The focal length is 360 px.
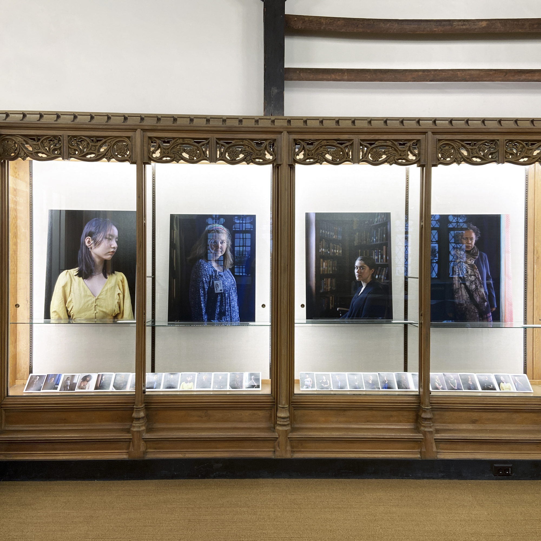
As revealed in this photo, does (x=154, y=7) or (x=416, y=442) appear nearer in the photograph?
(x=416, y=442)

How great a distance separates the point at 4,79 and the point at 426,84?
3.57 m

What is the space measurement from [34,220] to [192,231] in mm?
1129

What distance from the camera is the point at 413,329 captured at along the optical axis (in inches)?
103

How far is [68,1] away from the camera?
2957 millimetres

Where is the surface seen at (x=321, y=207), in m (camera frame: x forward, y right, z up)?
(2.62, 0.38, 0.46)

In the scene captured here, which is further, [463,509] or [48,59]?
[48,59]

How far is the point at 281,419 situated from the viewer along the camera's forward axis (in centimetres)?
247

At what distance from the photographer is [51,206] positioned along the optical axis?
258 centimetres

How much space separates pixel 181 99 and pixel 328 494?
126 inches

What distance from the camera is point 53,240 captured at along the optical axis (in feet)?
8.43

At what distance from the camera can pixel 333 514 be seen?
7.02ft

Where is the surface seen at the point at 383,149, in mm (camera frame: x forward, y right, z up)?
(2453, 777, 835)

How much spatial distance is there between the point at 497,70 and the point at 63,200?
12.0 ft

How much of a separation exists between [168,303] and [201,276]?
31cm

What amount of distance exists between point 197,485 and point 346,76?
11.0 feet

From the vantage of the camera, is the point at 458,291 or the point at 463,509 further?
the point at 458,291

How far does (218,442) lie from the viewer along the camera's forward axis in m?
2.50

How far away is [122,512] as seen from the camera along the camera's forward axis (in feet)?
7.03

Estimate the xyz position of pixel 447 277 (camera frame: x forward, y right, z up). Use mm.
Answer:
(2611, 1295, -55)

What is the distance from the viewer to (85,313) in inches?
102
